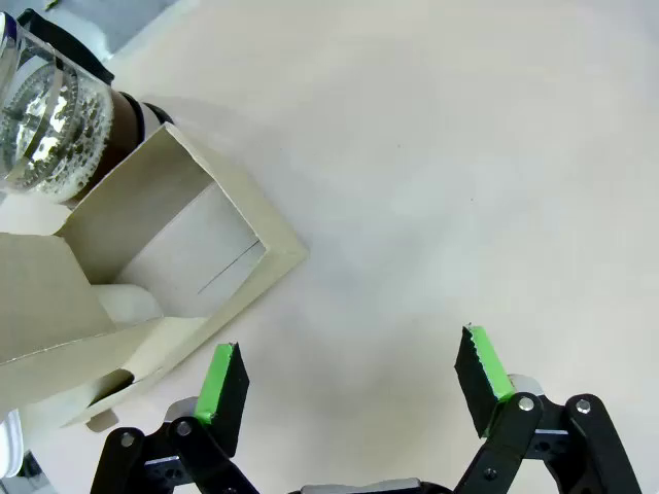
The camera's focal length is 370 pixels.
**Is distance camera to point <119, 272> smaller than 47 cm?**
yes

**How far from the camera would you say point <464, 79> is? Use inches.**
9.2 in

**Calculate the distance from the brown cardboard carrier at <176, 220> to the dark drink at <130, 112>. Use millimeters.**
86 mm

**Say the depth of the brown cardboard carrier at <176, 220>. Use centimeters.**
25.7 cm

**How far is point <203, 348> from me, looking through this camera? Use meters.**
0.249 m

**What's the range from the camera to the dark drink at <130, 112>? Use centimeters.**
20.9 cm

